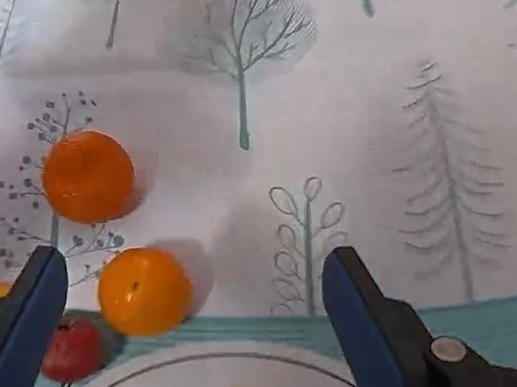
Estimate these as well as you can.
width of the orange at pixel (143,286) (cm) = 4.0
